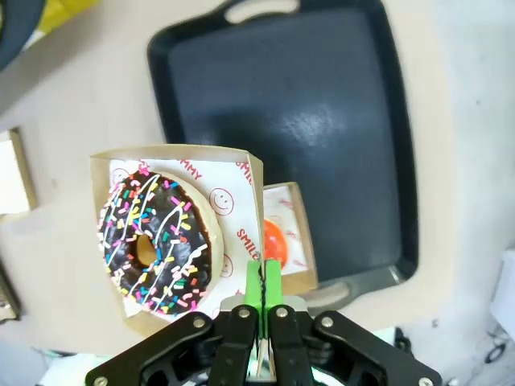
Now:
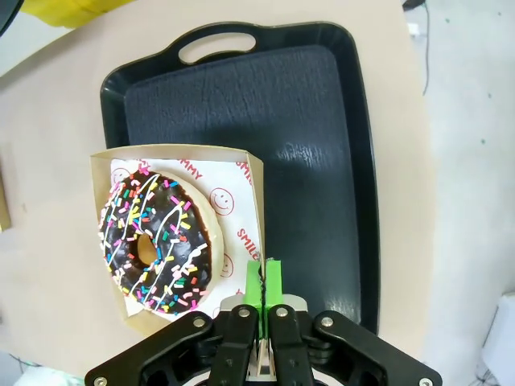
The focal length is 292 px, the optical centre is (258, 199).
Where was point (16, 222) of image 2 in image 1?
[44, 201]
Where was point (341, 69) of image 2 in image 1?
[374, 28]
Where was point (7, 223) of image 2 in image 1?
[34, 203]
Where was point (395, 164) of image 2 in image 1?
[424, 110]
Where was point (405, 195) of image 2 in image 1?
[434, 137]
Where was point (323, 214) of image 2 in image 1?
[368, 156]
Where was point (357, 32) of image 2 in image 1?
out of view
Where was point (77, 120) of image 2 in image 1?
[115, 84]
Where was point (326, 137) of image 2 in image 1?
[366, 86]
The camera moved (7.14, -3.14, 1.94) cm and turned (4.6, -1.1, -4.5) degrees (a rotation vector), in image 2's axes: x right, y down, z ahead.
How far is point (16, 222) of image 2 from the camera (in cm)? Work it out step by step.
Same point in image 1: (44, 201)
Lens distortion: too large to triangulate
Estimated depth ≈ 37.4 cm
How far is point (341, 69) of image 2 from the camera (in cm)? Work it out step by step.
Same point in image 1: (374, 28)
Lens distortion: too large to triangulate
Estimated depth ≈ 28.1 cm
